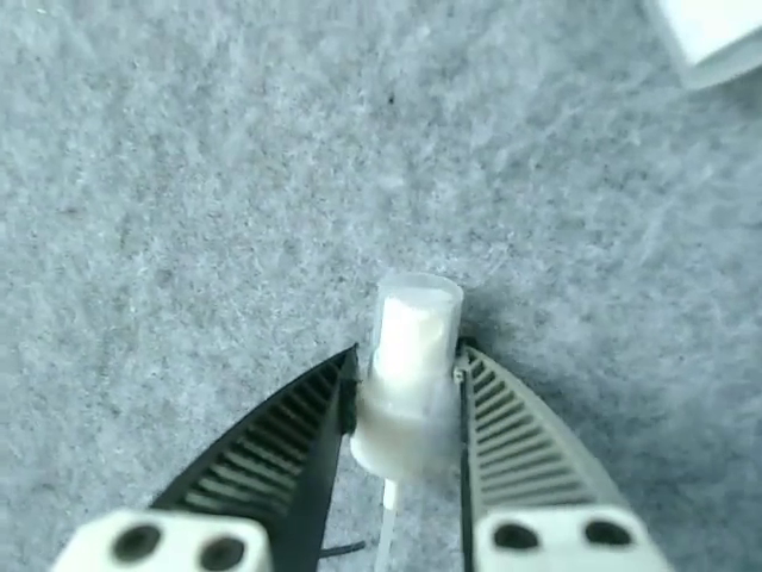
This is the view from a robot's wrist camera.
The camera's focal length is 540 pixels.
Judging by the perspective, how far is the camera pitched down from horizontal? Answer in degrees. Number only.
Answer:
59
